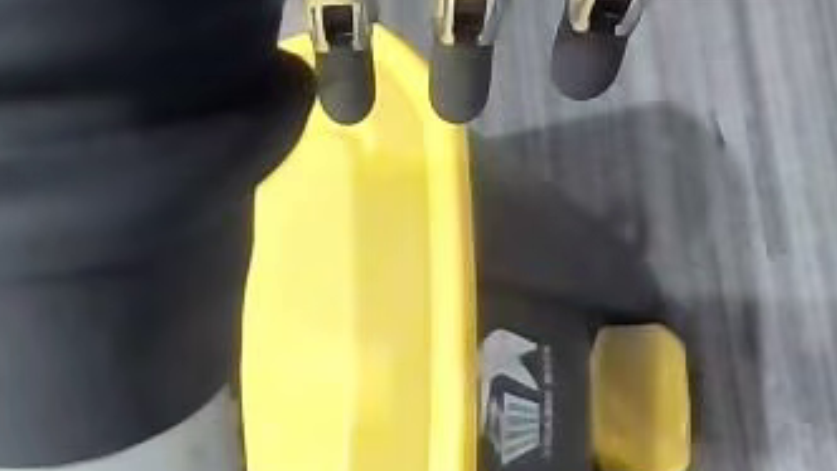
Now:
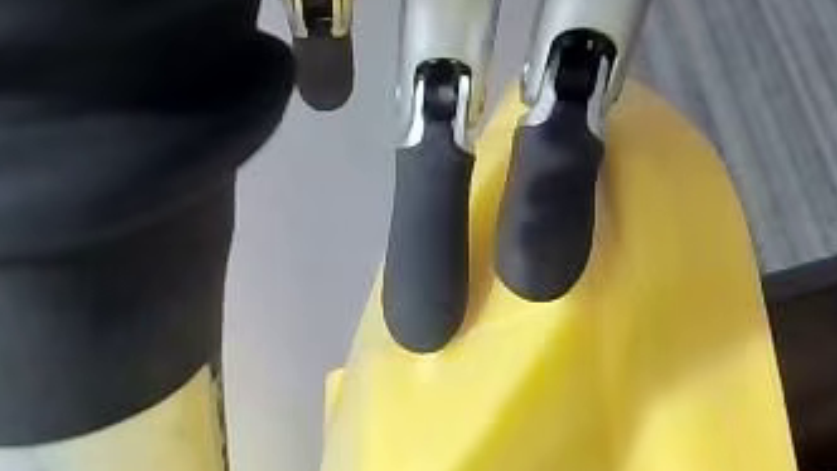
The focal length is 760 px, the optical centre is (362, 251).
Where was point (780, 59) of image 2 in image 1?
out of view
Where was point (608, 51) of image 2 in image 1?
on the gripper
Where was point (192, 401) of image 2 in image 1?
on the gripper
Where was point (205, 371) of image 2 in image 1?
on the gripper
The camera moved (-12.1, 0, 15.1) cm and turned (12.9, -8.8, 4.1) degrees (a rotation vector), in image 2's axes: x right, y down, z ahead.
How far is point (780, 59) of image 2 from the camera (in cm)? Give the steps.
In image 1: out of view, so can't triangulate
Estimated depth: about 75.4 cm
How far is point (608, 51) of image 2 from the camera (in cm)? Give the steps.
In image 1: it moves with the camera, so can't triangulate
Estimated depth: about 11.4 cm
